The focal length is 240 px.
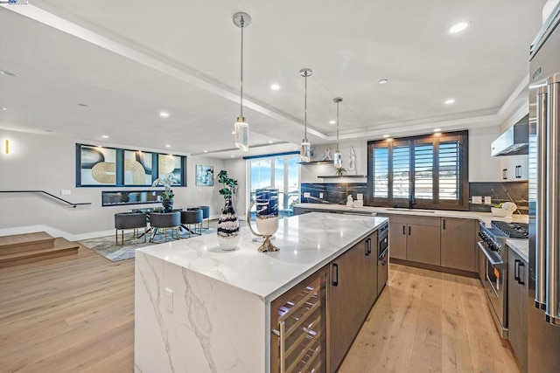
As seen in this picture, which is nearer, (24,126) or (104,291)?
(104,291)

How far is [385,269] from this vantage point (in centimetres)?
316

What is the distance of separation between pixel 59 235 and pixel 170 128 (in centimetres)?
384

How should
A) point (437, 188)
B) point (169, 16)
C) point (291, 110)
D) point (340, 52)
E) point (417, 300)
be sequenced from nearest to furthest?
point (169, 16), point (340, 52), point (417, 300), point (291, 110), point (437, 188)

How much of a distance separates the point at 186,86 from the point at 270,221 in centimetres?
179

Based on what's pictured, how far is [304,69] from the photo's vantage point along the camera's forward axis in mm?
2396

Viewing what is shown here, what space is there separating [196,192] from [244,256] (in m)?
7.85

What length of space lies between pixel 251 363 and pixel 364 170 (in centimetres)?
455

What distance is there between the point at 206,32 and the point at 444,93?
9.29 ft

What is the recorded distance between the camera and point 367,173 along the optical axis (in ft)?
16.4

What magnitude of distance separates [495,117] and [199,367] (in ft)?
15.5

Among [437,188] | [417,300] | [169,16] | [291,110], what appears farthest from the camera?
[437,188]

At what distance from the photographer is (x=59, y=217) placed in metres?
5.75

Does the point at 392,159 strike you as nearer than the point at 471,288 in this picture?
No

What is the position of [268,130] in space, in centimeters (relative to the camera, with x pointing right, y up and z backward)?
(-21, 99, -430)

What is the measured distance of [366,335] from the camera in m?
2.19

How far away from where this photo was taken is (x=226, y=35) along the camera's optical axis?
186 cm

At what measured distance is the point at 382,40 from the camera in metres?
1.94

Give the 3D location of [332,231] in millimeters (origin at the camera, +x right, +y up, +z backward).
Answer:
(492, -430, -2289)

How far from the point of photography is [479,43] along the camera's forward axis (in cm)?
196

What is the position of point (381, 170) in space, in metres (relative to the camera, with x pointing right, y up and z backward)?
(2.04, 0.32, -4.89)

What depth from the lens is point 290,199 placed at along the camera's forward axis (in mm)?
7879

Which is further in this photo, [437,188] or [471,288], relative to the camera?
[437,188]
